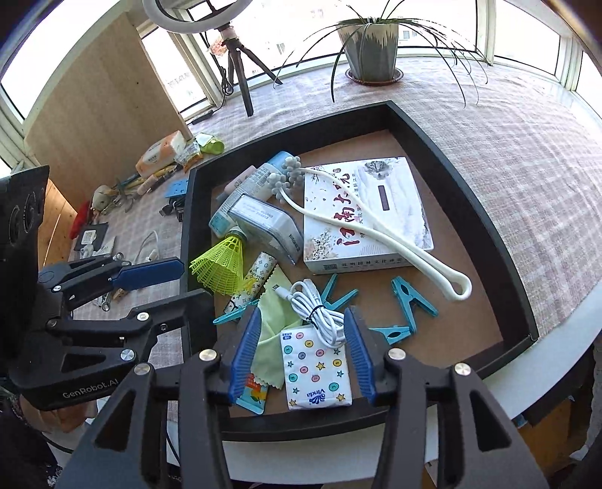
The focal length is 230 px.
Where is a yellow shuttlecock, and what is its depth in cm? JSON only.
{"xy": [218, 269], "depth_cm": 21.9}
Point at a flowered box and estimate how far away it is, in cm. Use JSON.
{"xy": [383, 182], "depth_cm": 22.2}
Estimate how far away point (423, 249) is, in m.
0.181
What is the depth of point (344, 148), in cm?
30.8
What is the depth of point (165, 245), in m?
0.324
